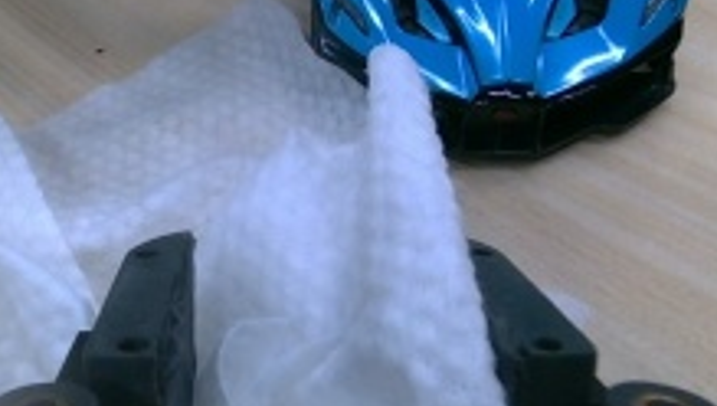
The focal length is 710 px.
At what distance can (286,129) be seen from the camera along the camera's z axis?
0.394 feet

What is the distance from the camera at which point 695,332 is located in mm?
117

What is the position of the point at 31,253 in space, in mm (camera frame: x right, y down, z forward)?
(-48, 7, 99)

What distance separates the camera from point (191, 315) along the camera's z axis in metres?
0.09

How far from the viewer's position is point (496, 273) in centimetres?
8.7

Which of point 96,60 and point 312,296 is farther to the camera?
point 96,60

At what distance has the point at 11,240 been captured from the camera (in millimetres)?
100

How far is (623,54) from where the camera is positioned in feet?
0.42

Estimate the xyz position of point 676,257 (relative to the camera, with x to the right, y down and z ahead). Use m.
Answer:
(0.051, 0.009, 0.125)

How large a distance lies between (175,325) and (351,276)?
2.2 cm

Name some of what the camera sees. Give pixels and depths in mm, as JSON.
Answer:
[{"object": "bunched white wipe", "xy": [44, 214], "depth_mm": 105}]

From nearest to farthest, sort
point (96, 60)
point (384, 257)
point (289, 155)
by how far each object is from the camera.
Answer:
point (384, 257) → point (289, 155) → point (96, 60)

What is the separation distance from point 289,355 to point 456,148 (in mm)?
60

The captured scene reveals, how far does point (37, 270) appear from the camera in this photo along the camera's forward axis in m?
0.09

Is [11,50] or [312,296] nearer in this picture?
[312,296]

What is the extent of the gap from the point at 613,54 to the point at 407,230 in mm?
65

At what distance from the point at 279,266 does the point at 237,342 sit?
0.01 meters

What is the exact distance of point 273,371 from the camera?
84 millimetres
